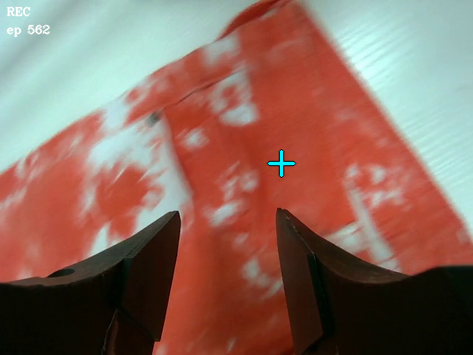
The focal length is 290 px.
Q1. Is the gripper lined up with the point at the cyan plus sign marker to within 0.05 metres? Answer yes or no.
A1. yes

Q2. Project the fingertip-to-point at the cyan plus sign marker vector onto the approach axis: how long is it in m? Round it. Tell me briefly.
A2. The point at the cyan plus sign marker: 0.04 metres.

